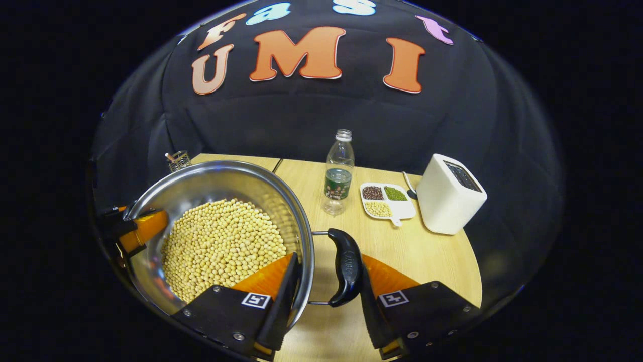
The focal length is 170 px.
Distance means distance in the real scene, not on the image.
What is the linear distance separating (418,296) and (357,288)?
0.157ft

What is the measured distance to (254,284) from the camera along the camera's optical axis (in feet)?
0.267

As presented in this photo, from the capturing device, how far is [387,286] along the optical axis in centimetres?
7.6

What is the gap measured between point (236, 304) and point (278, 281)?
3.6 cm

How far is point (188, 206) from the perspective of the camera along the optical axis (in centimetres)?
19.6

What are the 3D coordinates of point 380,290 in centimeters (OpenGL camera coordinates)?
(3.4, -5.9, -7.3)

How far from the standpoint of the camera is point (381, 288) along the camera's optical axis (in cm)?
7.5

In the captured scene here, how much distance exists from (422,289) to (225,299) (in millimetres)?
100

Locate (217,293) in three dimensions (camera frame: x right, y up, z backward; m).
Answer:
(-0.052, -0.057, -0.059)

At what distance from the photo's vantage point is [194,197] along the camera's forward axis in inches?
7.86

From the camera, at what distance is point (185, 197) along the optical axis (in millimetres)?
191

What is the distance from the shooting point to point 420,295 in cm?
5.6

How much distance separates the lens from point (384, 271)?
9.4 centimetres

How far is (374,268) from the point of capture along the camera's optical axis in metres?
0.101

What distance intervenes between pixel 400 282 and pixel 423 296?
2.4cm

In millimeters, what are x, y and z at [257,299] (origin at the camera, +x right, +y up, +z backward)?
(-29, -57, -62)
